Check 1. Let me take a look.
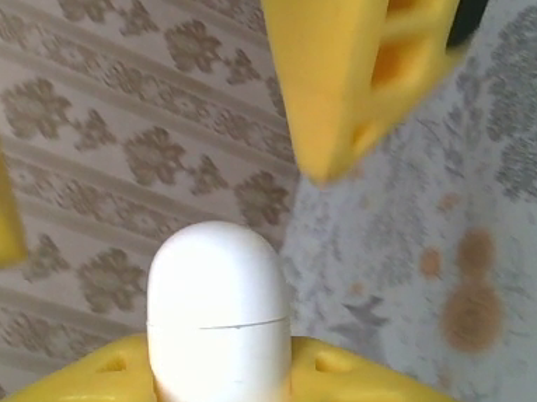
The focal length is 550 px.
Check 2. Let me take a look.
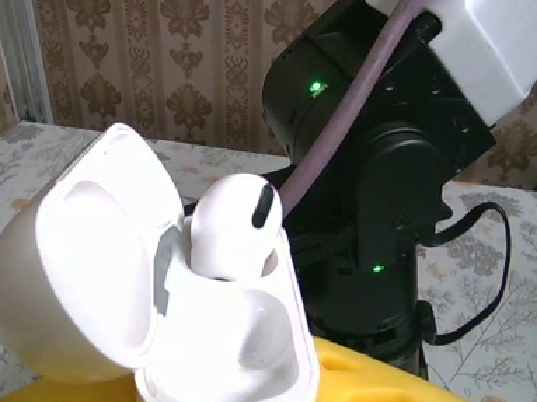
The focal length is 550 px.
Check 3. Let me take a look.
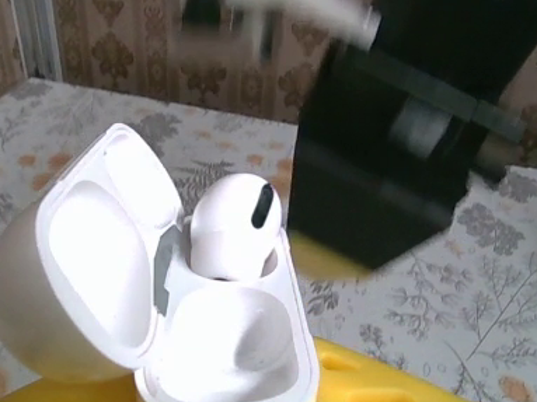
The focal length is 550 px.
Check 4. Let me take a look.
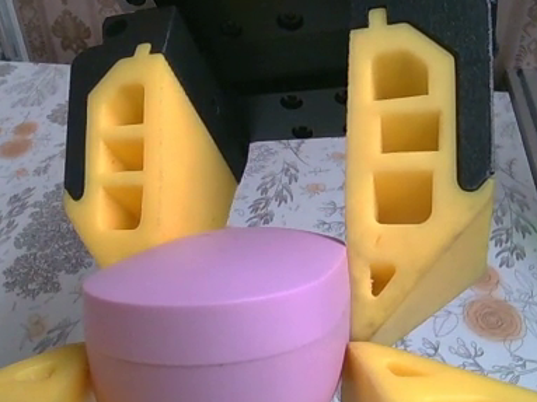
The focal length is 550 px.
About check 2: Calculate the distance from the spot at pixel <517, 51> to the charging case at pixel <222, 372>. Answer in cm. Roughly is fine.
Approximately 18 cm
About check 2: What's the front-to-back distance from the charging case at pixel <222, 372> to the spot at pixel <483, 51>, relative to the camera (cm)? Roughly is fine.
Approximately 13 cm
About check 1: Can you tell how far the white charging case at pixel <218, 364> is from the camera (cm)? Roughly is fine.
Approximately 7 cm
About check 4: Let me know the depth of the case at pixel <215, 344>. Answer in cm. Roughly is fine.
Approximately 7 cm
